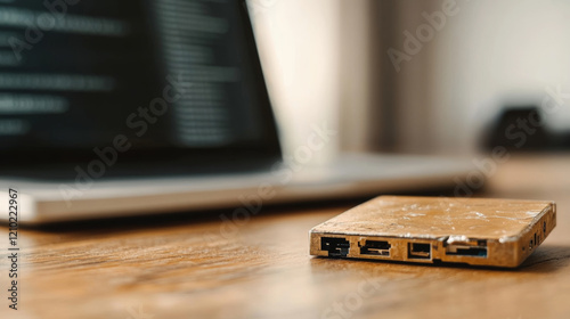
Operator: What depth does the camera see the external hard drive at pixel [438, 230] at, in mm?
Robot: 350mm
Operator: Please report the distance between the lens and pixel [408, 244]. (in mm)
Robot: 348mm
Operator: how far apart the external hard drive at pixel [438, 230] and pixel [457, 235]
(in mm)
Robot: 11mm
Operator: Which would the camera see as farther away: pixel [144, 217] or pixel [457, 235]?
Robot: Pixel [144, 217]
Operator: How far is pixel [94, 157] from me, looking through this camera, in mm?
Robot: 521mm
